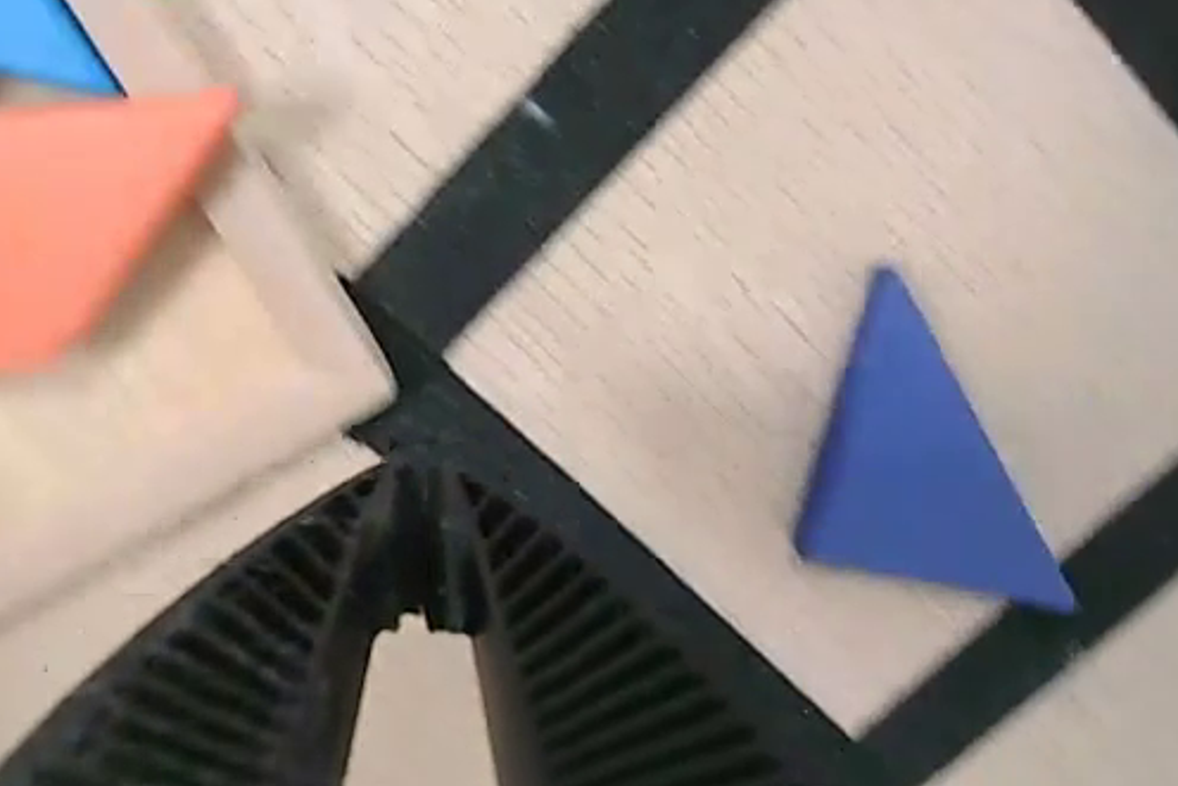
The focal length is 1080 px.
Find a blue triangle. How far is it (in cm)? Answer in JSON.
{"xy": [913, 497], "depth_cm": 16.9}
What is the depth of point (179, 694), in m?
0.09
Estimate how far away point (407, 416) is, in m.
0.17
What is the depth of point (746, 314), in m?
0.17
